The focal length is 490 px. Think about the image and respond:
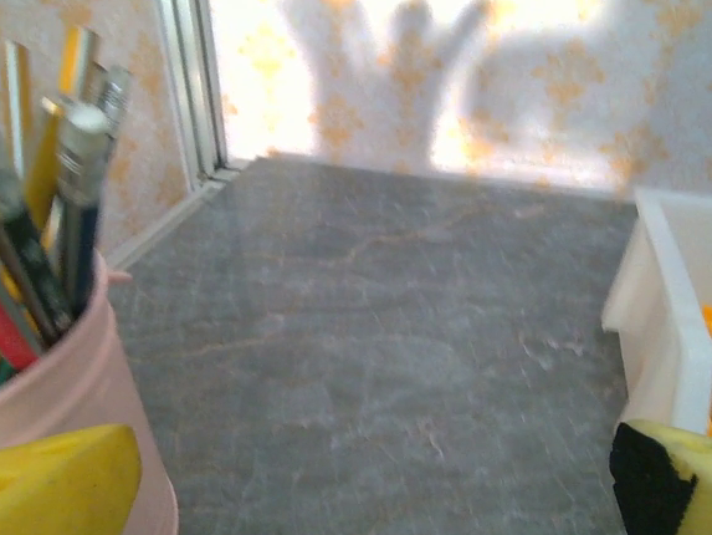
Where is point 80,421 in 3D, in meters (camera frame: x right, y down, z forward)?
(-0.070, 0.039, 0.123)

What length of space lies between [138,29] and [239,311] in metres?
0.28

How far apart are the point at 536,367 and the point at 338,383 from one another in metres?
0.11

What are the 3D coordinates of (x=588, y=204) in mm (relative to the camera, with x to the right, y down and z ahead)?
(208, -56, 434)

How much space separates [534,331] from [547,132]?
24.4cm

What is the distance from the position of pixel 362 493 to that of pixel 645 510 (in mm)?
141

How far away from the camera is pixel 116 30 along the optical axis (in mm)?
395

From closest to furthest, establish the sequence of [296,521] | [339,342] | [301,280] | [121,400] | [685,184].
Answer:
1. [121,400]
2. [296,521]
3. [339,342]
4. [301,280]
5. [685,184]

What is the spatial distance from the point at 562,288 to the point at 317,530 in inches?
8.85

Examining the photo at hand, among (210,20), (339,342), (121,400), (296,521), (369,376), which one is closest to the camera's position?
(121,400)

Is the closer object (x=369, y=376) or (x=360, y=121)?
(x=369, y=376)

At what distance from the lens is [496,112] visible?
45.8 centimetres

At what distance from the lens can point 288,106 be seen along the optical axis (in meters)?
0.51

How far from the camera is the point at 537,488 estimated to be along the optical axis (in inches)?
8.12

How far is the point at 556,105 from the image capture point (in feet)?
1.45

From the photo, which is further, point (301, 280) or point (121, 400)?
point (301, 280)

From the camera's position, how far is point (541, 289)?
1.068 feet

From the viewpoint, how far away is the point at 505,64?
43.4 cm

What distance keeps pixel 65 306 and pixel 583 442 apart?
21.9cm

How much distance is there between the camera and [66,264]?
109 mm

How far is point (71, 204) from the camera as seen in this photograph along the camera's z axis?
94mm

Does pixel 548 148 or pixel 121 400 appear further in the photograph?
pixel 548 148

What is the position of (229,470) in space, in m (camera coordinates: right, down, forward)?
(-0.055, 0.088, 0.211)
